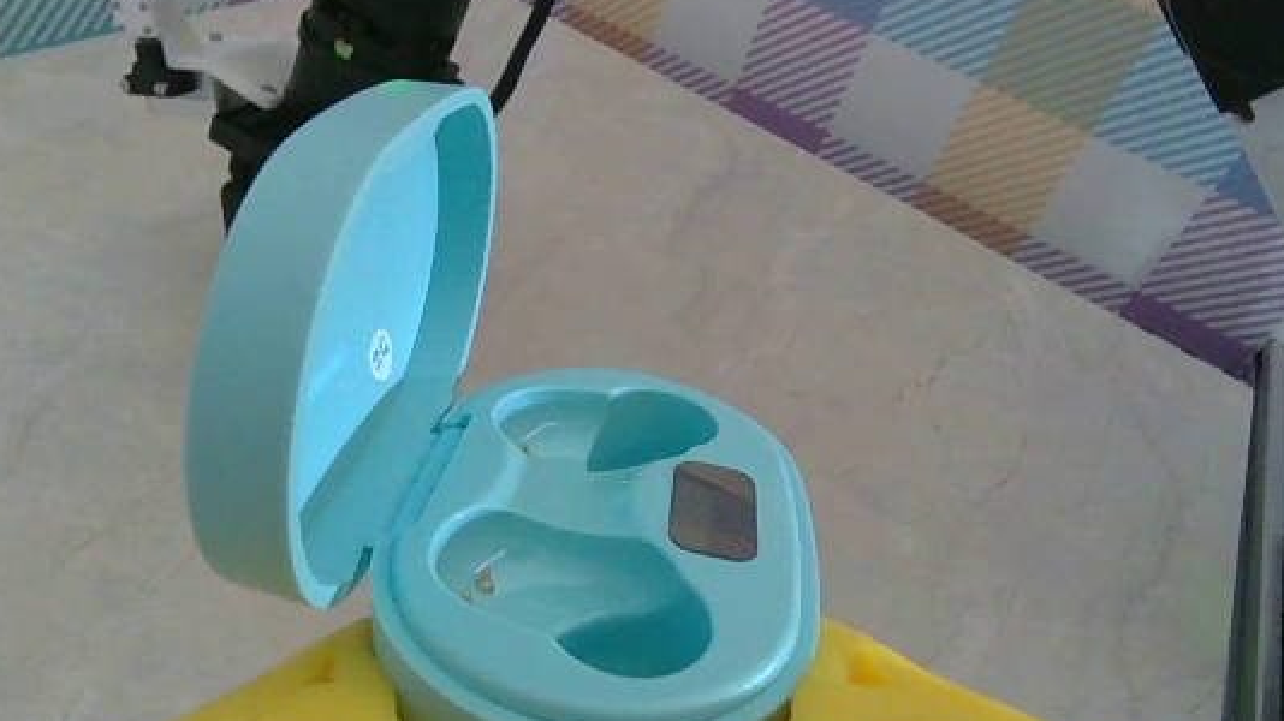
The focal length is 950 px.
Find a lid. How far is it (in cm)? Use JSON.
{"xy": [345, 366], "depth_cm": 9.5}
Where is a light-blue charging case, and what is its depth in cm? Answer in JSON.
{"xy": [643, 719], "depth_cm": 6.6}
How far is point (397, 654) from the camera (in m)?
0.07
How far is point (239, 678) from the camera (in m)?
0.31
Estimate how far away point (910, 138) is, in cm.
74.3
